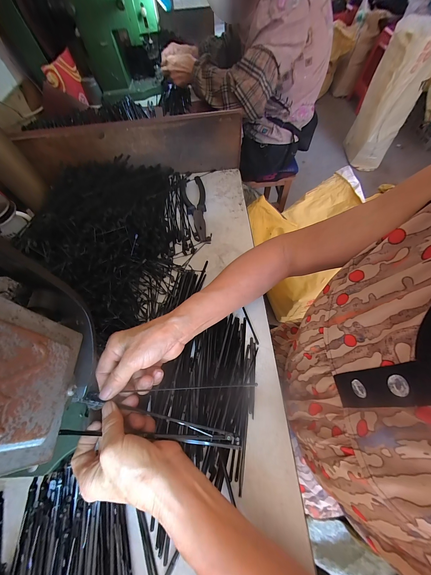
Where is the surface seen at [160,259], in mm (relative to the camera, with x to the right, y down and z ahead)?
(-105, -54, 406)

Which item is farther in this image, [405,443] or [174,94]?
[174,94]

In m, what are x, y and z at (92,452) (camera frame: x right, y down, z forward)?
(-0.125, 0.168, 0.217)

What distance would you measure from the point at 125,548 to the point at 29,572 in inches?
3.56

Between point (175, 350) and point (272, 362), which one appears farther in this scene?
point (272, 362)

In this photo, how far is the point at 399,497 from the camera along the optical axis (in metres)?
0.152

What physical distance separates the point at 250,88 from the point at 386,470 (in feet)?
2.729

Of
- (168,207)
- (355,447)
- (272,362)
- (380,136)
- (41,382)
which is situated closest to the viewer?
(41,382)

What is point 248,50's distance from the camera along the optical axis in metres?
0.585

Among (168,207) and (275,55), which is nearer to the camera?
(168,207)

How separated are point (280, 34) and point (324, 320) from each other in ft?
2.480

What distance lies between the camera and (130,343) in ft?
0.761

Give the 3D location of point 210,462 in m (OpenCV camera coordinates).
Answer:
(-0.006, 0.210, 0.256)

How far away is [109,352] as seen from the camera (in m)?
0.245

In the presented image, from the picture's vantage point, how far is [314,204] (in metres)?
0.929

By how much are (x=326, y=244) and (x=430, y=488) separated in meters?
0.217

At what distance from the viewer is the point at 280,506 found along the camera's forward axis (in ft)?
0.769

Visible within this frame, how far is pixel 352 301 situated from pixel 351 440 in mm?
126

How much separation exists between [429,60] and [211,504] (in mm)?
2137

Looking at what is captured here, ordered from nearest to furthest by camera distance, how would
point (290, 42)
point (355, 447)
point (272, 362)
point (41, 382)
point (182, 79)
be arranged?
point (41, 382), point (355, 447), point (272, 362), point (290, 42), point (182, 79)

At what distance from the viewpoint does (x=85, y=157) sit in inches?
19.40

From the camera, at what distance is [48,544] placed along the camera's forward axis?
217 millimetres

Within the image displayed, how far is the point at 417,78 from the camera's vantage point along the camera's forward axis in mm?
1245
